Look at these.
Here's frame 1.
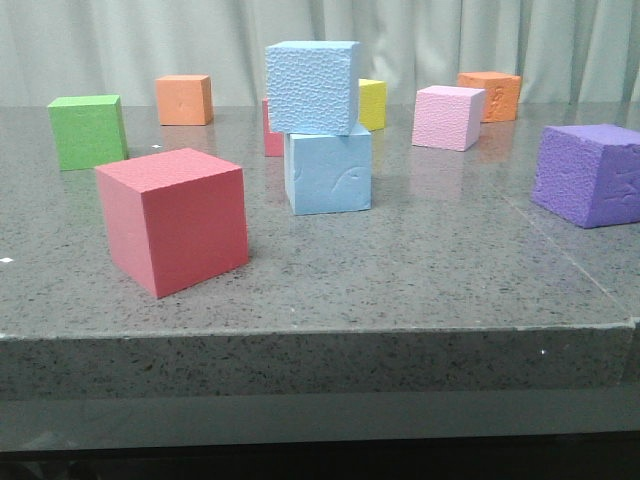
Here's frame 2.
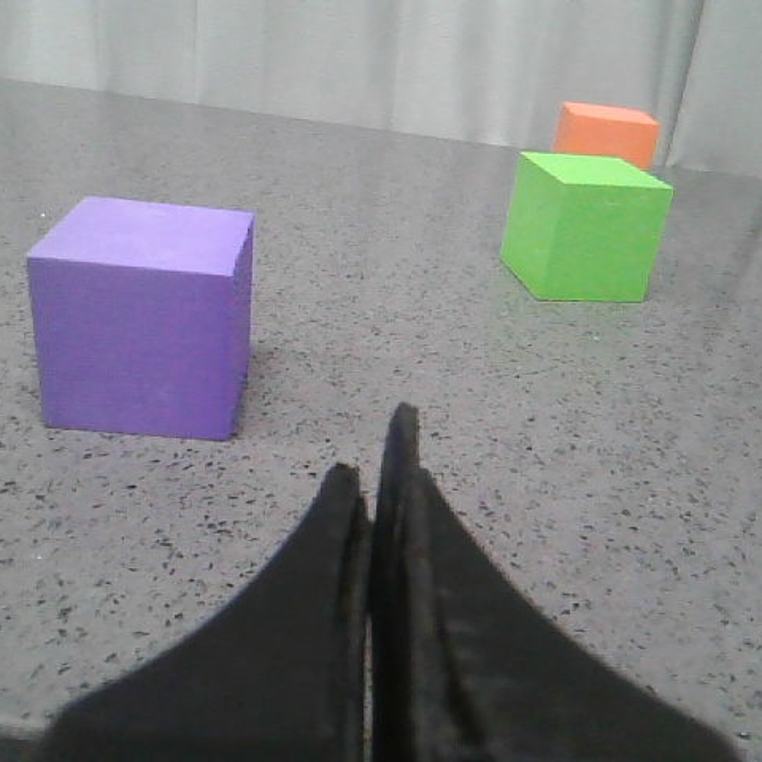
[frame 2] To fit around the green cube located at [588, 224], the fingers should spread 8.1 centimetres.
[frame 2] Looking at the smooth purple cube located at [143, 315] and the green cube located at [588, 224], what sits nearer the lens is the smooth purple cube.
